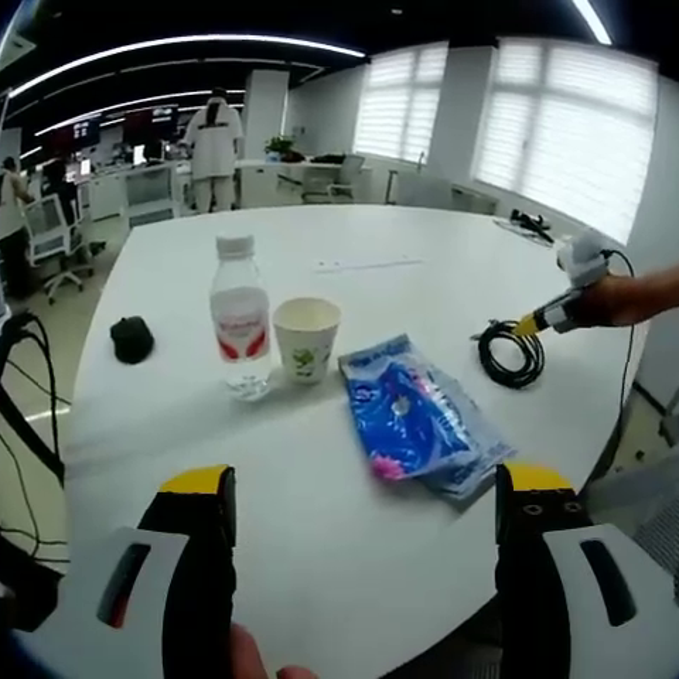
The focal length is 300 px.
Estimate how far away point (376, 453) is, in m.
0.26
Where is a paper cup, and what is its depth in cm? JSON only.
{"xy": [307, 340], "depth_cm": 29.8}
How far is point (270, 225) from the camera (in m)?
0.82
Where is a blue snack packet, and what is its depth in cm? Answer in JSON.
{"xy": [412, 419], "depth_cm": 28.7}
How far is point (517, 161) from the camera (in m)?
2.27
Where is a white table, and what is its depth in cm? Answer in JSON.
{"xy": [327, 509], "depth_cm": 22.7}
